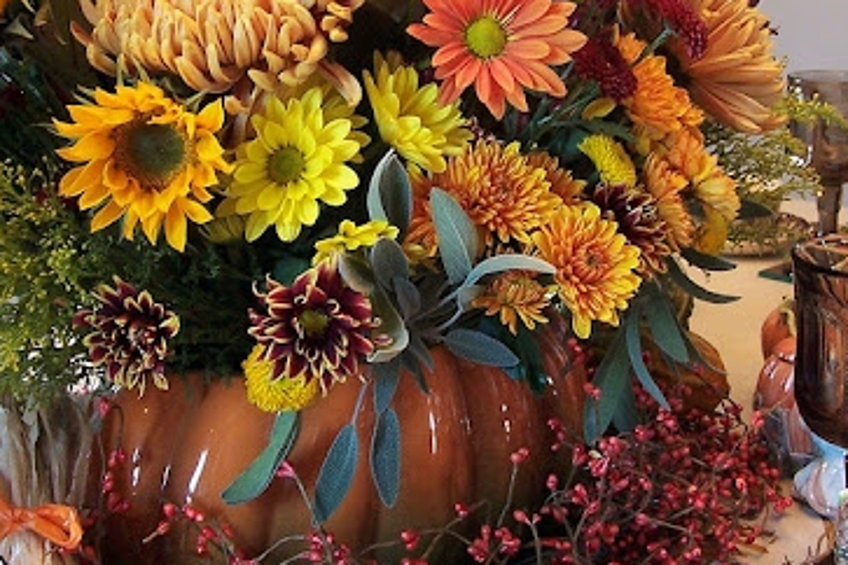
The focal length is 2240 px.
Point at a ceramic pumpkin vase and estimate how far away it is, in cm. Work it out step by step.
Position in the image: (232, 433)
Edges: (106, 517), (578, 419)
Size in the image = √((578 - 106)² + (517 - 419)²) = 482 px
True size ≈ 24.3 cm
Depth = focal length · true size / size in the image = 2240 · 24.3 / 482 = 112.9 cm
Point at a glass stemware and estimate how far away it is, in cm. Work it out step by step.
Position in the image: (835, 138)
Edges: (832, 71), (837, 227)
Size in the image = √((837 - 832)² + (227 - 71)²) = 156 px
True size ≈ 12.3 cm
Depth = focal length · true size / size in the image = 2240 · 12.3 / 156 = 176.6 cm
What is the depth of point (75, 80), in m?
1.120
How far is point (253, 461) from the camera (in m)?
1.107
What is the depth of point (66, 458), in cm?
113.3
